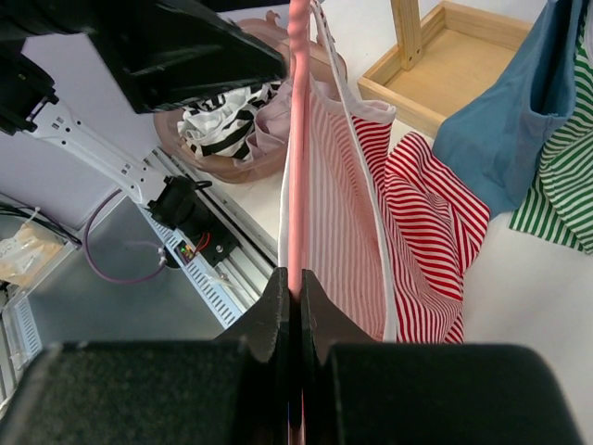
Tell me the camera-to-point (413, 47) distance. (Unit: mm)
678 mm

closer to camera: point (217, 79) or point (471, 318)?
point (217, 79)

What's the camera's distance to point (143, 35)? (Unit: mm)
178 mm

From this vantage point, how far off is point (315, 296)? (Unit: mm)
107 mm

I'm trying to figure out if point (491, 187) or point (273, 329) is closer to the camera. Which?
point (273, 329)

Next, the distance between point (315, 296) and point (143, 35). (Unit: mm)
159 mm

